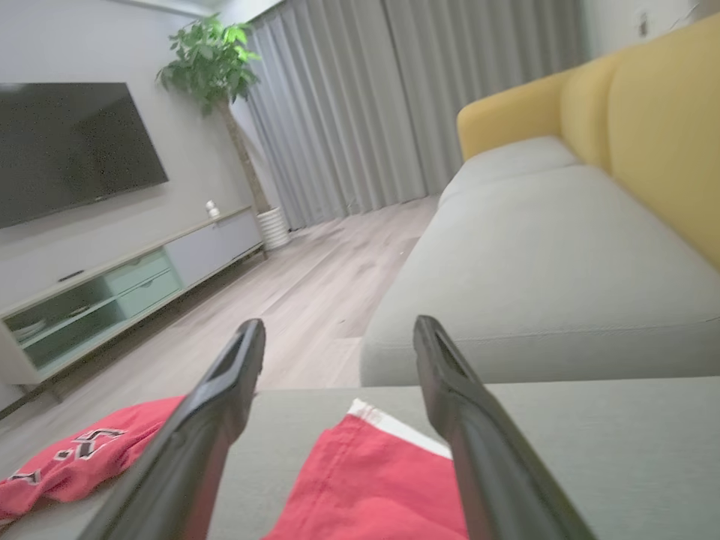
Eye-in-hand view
The point at 208,146 is farther from the camera than the point at 398,394 by two hundred ninety-three centimetres.
The real-world distance between the point at 232,90 and the point at 398,394 is approximately three hundred forty-nine centimetres.
The direct distance between the point at 490,79 and the point at 466,203 works out to two hundred fifty-eight centimetres.
The nearer to the camera, of the point at 490,79 and the point at 466,203, is the point at 466,203.
The segment joining the point at 208,146 and the point at 58,227 has a length of one hundred sixty centimetres.
The point at 232,90 has a depth from the camera of three hundred twenty-six centimetres.
Measured from the camera, the point at 215,180 is three hundred forty centimetres away.
